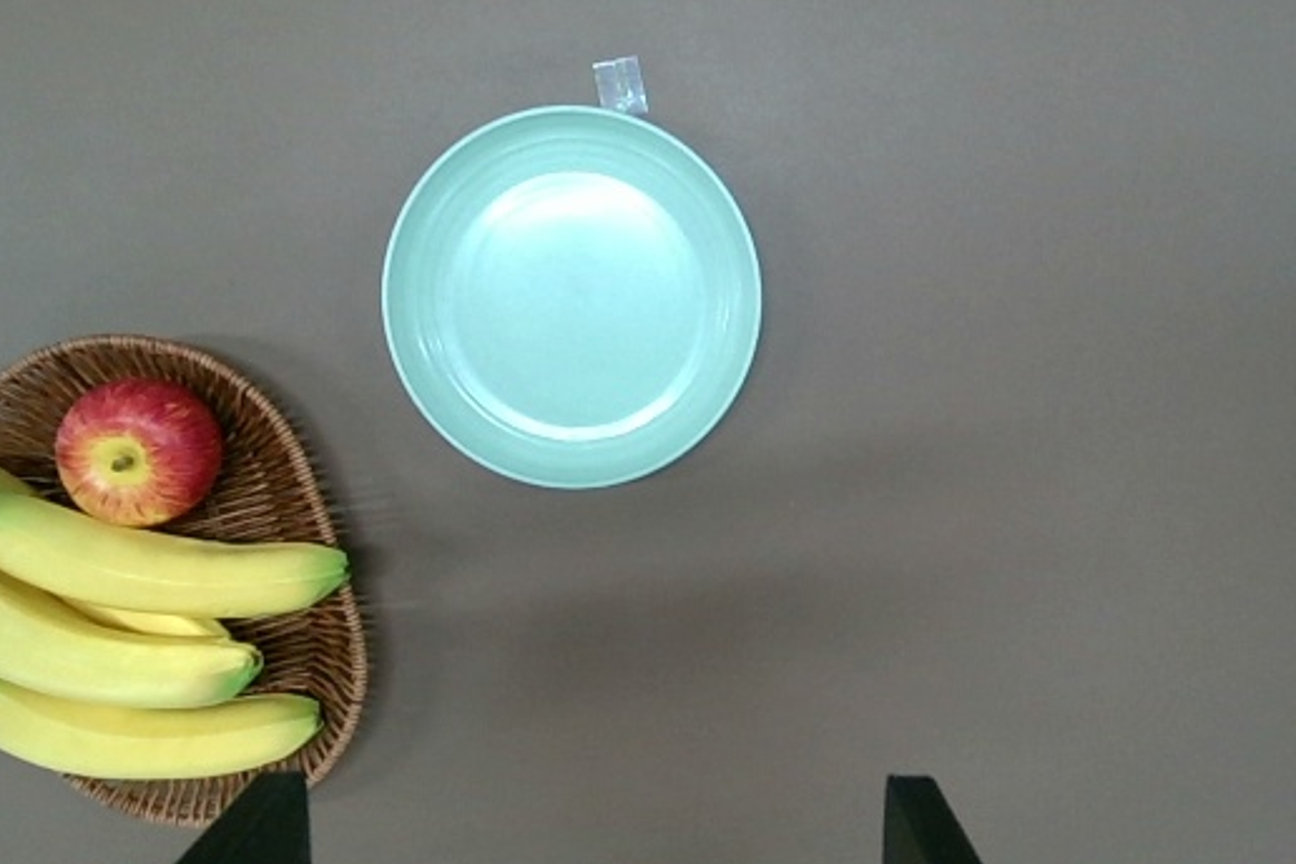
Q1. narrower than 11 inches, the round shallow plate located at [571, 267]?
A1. yes

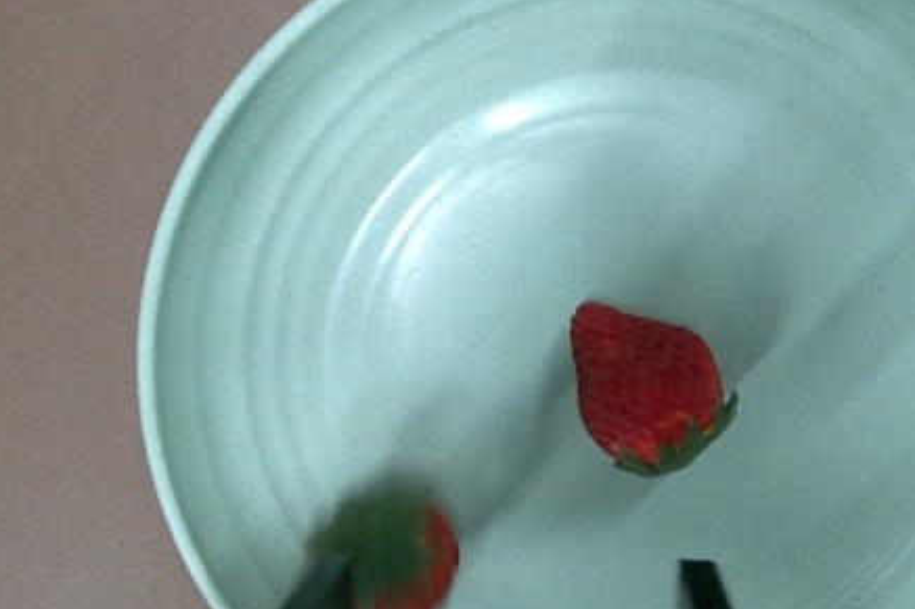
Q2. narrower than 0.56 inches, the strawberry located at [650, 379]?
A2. no

